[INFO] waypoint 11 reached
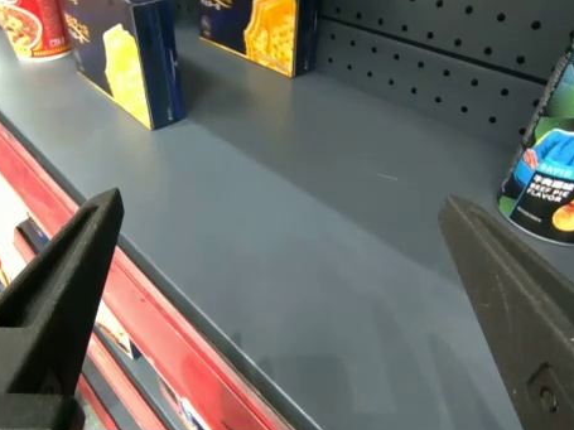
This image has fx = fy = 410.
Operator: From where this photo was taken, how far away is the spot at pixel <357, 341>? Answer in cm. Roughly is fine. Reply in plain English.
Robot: The camera is 23 centimetres from the spot at pixel <357, 341>.
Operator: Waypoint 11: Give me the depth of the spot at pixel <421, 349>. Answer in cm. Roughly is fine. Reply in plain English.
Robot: I'd say 23 centimetres.
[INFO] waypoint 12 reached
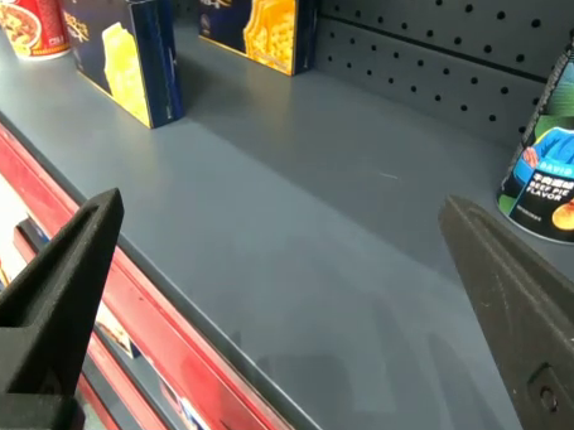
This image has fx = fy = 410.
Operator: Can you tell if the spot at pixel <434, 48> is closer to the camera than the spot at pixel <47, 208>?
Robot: No.
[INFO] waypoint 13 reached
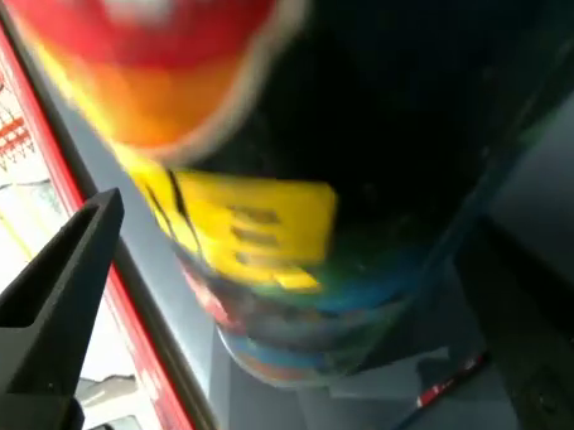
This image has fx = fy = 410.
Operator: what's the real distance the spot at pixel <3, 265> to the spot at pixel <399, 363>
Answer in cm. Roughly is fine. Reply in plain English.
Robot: I get 134 centimetres.
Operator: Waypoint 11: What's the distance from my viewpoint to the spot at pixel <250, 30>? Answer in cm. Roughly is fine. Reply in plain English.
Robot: Its depth is about 45 centimetres.
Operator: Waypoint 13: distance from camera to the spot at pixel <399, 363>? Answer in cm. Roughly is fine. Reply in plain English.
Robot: Roughly 17 centimetres from the viewpoint.
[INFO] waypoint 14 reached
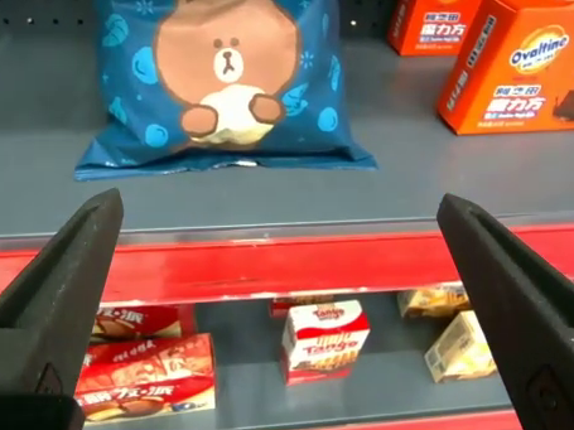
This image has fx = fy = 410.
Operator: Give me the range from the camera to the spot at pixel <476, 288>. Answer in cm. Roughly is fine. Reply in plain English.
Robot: Roughly 11 centimetres.
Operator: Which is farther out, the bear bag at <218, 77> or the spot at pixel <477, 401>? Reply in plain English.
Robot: The spot at pixel <477, 401> sits farther back.
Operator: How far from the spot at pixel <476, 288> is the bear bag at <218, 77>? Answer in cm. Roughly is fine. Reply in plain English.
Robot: The distance is about 19 centimetres.
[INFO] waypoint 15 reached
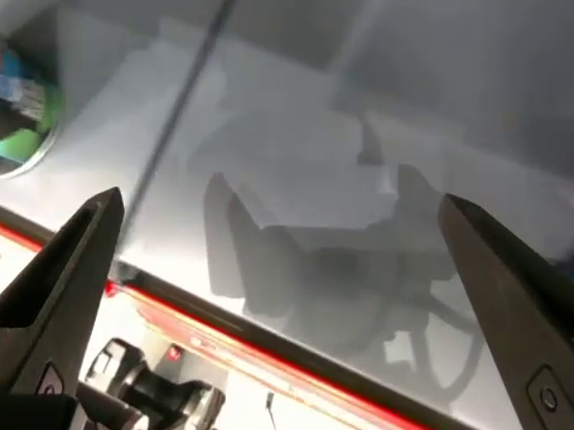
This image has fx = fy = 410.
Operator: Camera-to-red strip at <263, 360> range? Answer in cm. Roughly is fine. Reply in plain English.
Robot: Approximately 19 centimetres.
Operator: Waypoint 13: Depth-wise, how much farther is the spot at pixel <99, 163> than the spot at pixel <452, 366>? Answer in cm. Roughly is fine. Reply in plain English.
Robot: by 5 centimetres
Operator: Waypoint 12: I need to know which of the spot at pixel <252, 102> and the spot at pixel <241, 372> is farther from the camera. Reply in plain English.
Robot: The spot at pixel <252, 102> lies farther out.
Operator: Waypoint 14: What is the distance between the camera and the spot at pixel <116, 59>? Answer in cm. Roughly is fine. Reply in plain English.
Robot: 24 centimetres.
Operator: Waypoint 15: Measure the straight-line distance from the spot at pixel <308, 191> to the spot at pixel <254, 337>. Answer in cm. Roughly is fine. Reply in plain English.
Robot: Around 7 centimetres.
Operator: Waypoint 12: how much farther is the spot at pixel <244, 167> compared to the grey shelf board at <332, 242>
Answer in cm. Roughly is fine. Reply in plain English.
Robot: 5 centimetres, approximately.
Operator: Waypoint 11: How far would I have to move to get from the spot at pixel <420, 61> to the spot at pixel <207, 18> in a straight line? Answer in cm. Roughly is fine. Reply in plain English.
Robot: It's about 26 centimetres.
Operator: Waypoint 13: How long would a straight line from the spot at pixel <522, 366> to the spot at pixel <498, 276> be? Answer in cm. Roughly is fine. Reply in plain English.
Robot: It's about 2 centimetres.
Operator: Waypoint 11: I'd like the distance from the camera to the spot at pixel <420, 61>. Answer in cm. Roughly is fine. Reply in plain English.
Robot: The depth is 39 centimetres.
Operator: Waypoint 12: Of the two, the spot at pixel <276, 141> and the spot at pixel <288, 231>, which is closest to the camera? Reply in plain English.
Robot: The spot at pixel <288, 231> is closest.
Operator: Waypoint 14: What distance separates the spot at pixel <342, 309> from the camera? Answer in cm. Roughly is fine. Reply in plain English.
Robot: It's about 54 centimetres away.
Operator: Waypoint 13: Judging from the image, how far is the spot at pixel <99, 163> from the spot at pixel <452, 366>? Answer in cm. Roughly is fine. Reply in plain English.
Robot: That's roughly 20 centimetres.
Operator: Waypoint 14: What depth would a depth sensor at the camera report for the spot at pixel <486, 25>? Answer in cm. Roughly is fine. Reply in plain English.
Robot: Looks like 31 centimetres.
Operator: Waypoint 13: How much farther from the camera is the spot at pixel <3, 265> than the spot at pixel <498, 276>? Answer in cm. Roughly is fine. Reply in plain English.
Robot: Roughly 107 centimetres farther from the camera.
